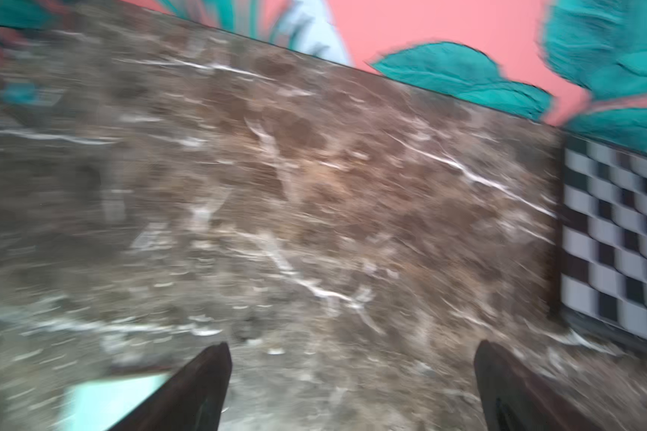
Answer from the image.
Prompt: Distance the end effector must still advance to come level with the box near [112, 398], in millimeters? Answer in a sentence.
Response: Along the gripper's pointing direction, the box near [112, 398] lies ahead of the fingertips by 90 millimeters.

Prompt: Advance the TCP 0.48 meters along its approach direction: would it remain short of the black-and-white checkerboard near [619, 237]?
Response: Nope

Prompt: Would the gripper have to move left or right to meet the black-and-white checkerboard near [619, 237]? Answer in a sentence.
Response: To reach the black-and-white checkerboard near [619, 237], the hand has to go right.

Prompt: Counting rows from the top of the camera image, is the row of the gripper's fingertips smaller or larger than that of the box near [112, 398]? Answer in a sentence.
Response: The row number is smaller for the gripper's fingertips.

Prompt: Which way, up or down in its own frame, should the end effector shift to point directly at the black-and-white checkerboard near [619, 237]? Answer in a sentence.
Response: To aim directly at the black-and-white checkerboard near [619, 237], the end effector must shift, in its own frame, down.

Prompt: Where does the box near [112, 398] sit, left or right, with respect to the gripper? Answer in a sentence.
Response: From the hand's current position, the box near [112, 398] is to the left.

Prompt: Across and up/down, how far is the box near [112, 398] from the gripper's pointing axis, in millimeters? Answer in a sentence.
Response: The sideways and vertical offset from the gripper's axis to the box near [112, 398] is 247 millimeters to the left and 192 millimeters down.

